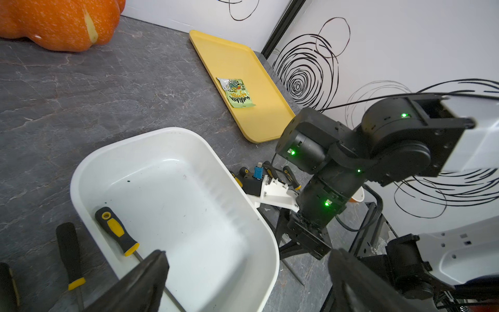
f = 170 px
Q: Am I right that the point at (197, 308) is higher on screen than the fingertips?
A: No.
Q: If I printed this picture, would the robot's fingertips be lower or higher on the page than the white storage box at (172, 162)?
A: Lower.
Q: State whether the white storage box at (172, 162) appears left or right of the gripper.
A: Left.
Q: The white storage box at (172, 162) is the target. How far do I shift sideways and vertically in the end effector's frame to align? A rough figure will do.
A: 12 centimetres left; 5 centimetres down.
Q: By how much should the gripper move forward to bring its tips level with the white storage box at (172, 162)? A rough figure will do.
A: 19 centimetres.
